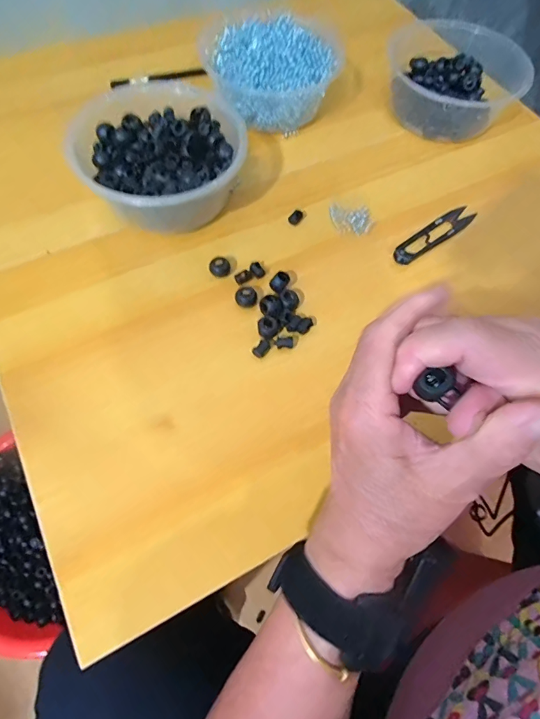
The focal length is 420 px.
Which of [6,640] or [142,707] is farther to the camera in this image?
[6,640]

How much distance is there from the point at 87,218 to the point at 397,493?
1.114 feet

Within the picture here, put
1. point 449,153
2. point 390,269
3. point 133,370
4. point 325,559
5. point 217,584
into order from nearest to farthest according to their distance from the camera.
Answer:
1. point 325,559
2. point 217,584
3. point 133,370
4. point 390,269
5. point 449,153

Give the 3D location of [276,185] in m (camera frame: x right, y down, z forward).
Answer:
(0.006, -0.164, 0.395)

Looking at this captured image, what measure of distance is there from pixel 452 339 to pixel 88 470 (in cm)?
22.9

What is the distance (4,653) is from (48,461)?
463mm

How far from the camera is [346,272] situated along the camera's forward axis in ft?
1.18

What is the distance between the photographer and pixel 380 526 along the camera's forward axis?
7.01 inches

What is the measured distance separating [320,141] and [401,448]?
0.36 m

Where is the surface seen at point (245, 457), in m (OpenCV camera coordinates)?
(-0.016, 0.065, 0.280)

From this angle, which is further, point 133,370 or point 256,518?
point 133,370

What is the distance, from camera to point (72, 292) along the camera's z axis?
1.100 ft

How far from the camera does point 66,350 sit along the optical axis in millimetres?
308

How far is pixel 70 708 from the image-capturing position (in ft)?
0.84

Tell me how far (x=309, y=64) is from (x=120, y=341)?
314 mm

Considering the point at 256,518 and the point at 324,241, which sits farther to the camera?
the point at 324,241

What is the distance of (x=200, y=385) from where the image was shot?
0.30 m

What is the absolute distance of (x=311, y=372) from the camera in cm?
31.1

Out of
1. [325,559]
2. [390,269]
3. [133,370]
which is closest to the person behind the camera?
[325,559]

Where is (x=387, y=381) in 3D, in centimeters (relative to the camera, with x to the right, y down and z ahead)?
(5.1, 0.9, 18.1)

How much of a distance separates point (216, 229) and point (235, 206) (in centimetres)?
3.3

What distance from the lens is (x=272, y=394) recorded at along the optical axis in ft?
0.98

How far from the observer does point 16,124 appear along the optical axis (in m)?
0.41
